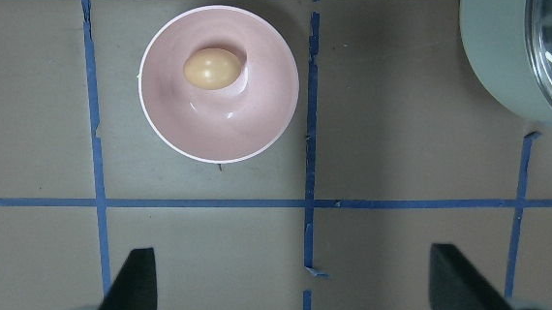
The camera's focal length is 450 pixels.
To center the egg seen at <211, 69> on the gripper's axis, what sideways and vertical motion is required?
57 millimetres to the left / 53 millimetres up
From the tips of the fingers, how far forward along the approach axis is the egg seen at <211, 69>?
approx. 292 millimetres
